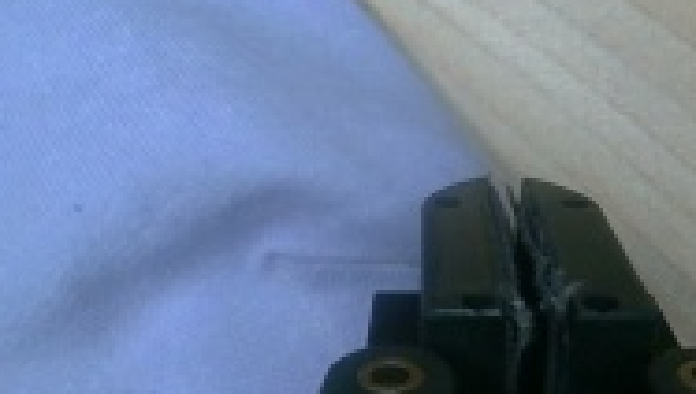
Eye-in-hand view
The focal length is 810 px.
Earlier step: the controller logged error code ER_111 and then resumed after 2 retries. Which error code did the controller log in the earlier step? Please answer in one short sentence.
The controller logged error code ER_111.

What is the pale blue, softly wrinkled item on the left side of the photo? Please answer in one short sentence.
It is a piece of cloth.

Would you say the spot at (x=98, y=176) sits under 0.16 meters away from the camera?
yes

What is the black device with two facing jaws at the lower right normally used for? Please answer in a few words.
Grasping and holding objects.

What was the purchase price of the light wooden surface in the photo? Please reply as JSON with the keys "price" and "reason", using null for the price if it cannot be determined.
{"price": null, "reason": "The purchase price cannot be determined from the photo."}

